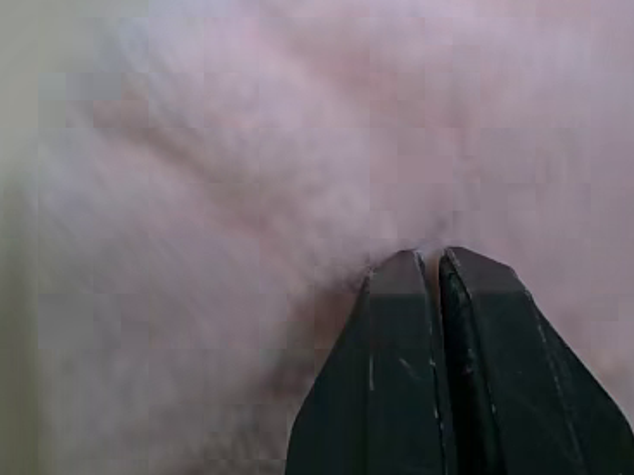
[request] So how far away from us is the spot at pixel (x=567, y=387) in this picture?
1. 3.2 cm
2. 6.8 cm
3. 1.5 cm
4. 0.7 cm
[reply] 2.
[request] So how far away from us is the spot at pixel (x=500, y=373) in this picture?
1. 13.1 cm
2. 24.8 cm
3. 6.9 cm
[reply] 3.
[request] So how far away from us is the spot at pixel (x=463, y=301) in this picture?
1. 4.7 cm
2. 1.7 cm
3. 7.8 cm
4. 2.9 cm
[reply] 3.
[request] So how far away from us is the spot at pixel (x=558, y=379) in this picture?
1. 4.1 cm
2. 6.8 cm
[reply] 2.
